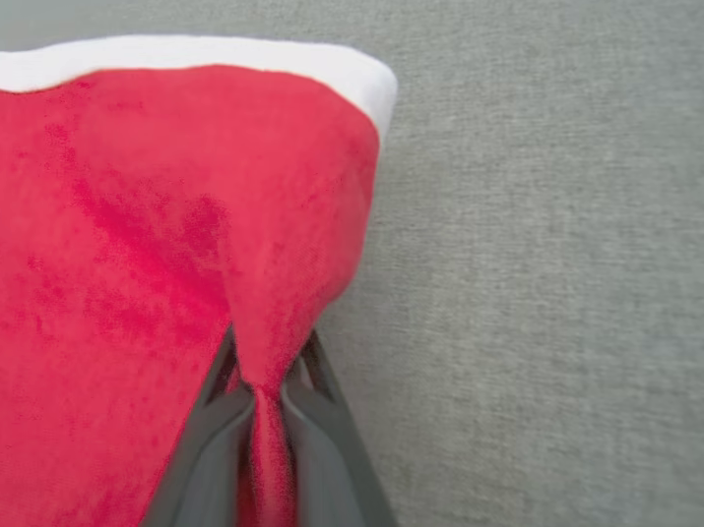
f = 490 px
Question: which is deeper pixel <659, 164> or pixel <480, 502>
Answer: Pixel <659, 164>.

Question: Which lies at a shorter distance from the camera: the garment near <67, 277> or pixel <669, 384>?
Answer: Pixel <669, 384>.

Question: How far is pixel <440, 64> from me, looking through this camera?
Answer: Approx. 7.6 in.

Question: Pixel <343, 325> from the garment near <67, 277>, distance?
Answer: Approx. 3.7 in.

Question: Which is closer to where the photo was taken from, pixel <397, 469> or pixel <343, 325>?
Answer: Pixel <397, 469>.

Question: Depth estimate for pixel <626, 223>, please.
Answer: Approx. 5.8 in.

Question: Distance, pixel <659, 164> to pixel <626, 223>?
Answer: Approx. 0.9 in.

